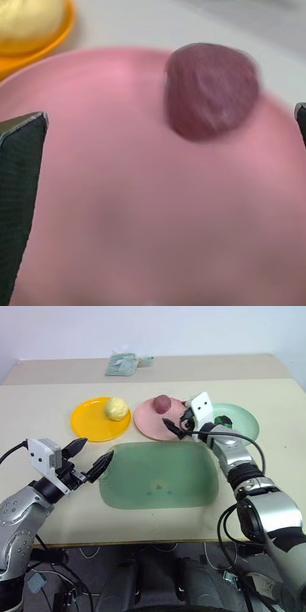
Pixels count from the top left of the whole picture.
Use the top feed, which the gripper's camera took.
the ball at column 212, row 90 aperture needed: 5.5 centimeters
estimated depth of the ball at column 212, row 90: 19.5 centimeters
